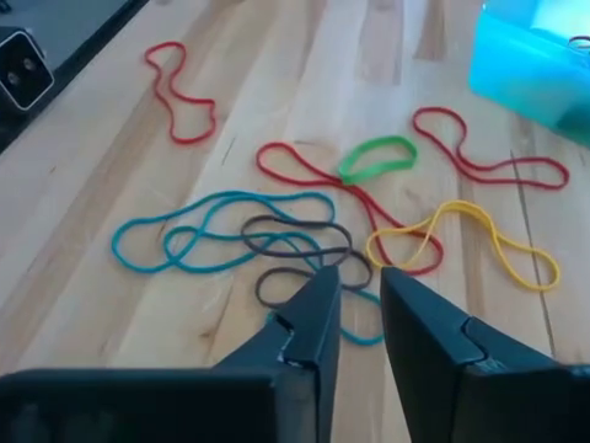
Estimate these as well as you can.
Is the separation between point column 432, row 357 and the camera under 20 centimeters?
Yes.
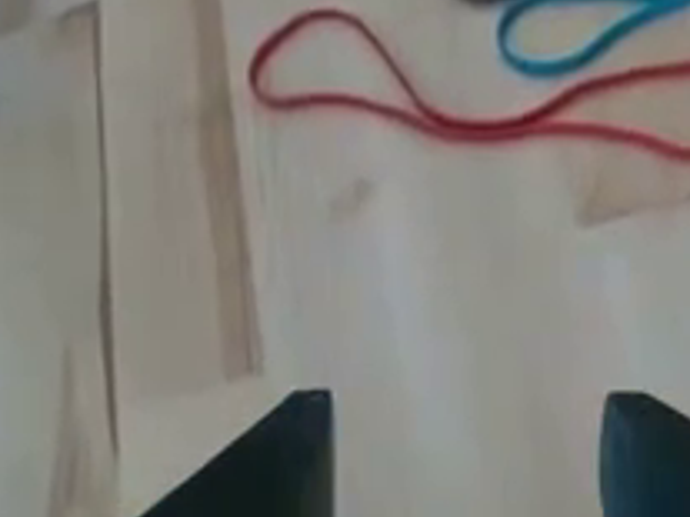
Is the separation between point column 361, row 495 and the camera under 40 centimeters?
Yes.
